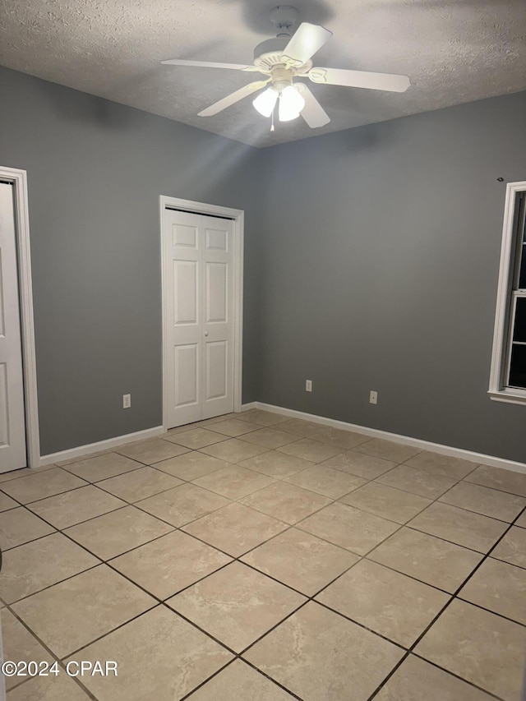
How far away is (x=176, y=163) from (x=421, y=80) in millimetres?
2049

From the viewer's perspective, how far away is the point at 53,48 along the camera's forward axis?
287cm

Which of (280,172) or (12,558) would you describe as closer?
(12,558)

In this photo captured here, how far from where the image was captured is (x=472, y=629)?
1942 millimetres

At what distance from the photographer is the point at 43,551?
2443 millimetres

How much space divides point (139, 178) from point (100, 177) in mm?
343

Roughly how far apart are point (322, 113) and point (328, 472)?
94.1 inches

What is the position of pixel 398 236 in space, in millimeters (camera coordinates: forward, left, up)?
(4074, -1126, 952)

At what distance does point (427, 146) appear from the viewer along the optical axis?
384 cm

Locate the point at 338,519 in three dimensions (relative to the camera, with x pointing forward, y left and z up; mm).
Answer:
(2820, -434, -976)

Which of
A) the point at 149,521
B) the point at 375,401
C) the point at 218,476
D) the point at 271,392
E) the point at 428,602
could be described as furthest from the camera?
the point at 271,392

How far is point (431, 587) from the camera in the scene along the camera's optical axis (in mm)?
2213

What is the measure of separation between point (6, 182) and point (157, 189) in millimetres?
1196

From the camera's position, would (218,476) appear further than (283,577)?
Yes

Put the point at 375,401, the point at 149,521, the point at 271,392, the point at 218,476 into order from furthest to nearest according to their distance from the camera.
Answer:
the point at 271,392, the point at 375,401, the point at 218,476, the point at 149,521

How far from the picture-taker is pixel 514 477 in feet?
11.5

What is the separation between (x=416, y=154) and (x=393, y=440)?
2.38 meters

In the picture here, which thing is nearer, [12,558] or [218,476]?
[12,558]

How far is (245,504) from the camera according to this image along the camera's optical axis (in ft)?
9.84

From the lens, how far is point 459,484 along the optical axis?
3352mm

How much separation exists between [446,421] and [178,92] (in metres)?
3.21

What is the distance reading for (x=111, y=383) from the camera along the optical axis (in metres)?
3.93

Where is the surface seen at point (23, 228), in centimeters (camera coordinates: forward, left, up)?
(332, 162, 83)
